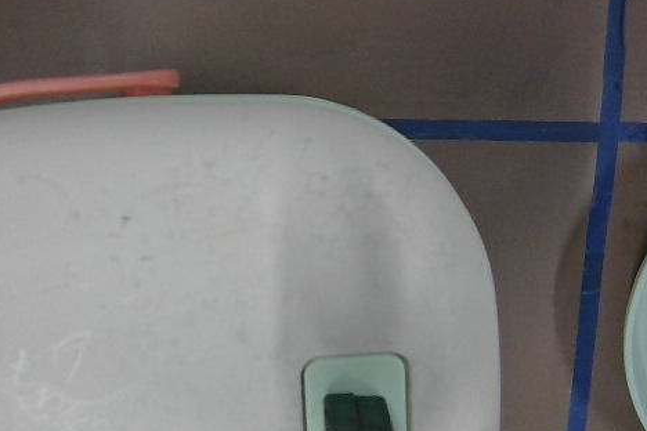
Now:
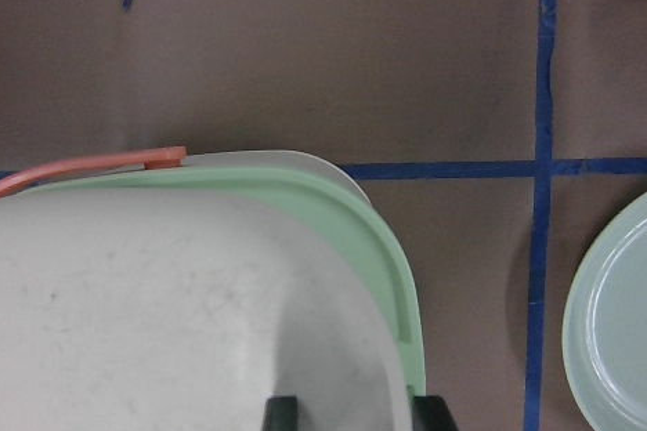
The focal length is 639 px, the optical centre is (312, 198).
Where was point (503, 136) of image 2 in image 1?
[564, 91]
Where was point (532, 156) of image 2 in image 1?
[597, 117]
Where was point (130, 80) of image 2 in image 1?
[113, 7]
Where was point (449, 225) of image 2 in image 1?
[493, 197]
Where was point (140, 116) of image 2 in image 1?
[124, 52]
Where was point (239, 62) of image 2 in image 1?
out of view
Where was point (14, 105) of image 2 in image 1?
out of view
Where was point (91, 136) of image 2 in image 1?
[65, 74]
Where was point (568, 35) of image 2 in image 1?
out of view
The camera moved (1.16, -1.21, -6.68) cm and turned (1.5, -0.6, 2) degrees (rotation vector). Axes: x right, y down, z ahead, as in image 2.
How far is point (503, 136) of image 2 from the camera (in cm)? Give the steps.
Match in image 1: (564, 91)
Lens distortion: small
Without the rotation = (564, 91) rotated by (-1.5, 0.6, -2) degrees = (567, 99)
Parallax in x = 567 − 503 = 64 px
Pixels from centre = 567 − 312 = 255 px
Depth = (focal length × move right − pixels from centre × move ahead) / parallax = (639 × 1.16 − 255 × (-6.68)) / 64 = (741.24 − (-1703.4)) / 64 = 2444.64 / 64 = 38.2 cm
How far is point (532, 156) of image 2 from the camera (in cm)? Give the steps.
Match in image 1: (597, 117)
Lens distortion: small
Without the rotation = (597, 117) rotated by (-1.5, 0.6, -2) degrees = (601, 124)
Parallax in x = 601 − 532 = 69 px
Pixels from centre = 601 − 312 = 289 px
Depth = (focal length × move right − pixels from centre × move ahead) / parallax = (639 × 1.16 − 289 × (-6.68)) / 69 = (741.24 − (-1930.52)) / 69 = 2671.76 / 69 = 38.7 cm
